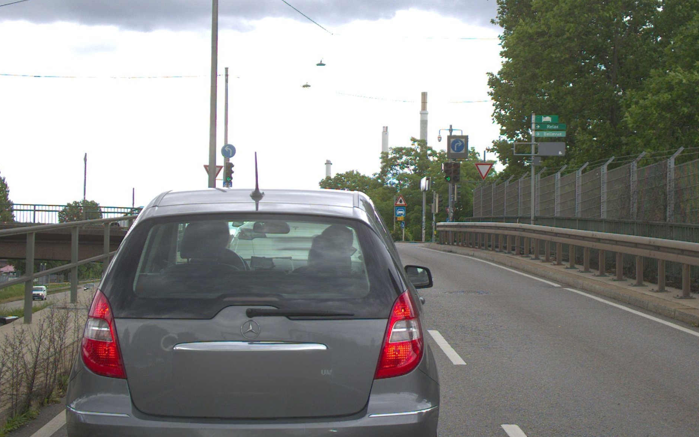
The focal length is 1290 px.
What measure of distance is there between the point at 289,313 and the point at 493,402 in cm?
435

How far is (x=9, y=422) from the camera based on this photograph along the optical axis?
8.14 m

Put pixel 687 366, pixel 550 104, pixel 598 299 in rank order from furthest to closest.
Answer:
pixel 550 104 → pixel 598 299 → pixel 687 366

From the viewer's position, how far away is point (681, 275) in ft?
69.9

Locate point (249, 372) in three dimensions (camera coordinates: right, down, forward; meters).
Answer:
(-0.44, 0.68, 5.73)

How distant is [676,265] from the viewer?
770 inches

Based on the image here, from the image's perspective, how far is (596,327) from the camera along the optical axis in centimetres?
1563

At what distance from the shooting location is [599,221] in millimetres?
27812

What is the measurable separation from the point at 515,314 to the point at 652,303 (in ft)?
7.45

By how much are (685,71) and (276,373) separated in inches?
1123

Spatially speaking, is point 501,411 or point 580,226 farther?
point 580,226

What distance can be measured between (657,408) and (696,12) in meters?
27.1

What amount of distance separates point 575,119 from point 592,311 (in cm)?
2189

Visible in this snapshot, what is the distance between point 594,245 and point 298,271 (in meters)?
19.3

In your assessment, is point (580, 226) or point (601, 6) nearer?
point (580, 226)

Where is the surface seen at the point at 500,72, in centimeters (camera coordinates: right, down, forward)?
(509, -488, 4344)

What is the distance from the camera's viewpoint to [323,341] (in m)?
5.70

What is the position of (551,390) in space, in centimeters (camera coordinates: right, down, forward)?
(165, 140, 1051)

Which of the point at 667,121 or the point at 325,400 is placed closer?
the point at 325,400

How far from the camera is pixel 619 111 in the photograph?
38.9m

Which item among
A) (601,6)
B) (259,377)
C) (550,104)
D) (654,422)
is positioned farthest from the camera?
(550,104)

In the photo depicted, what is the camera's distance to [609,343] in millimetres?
13816

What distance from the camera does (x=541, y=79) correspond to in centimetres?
4189
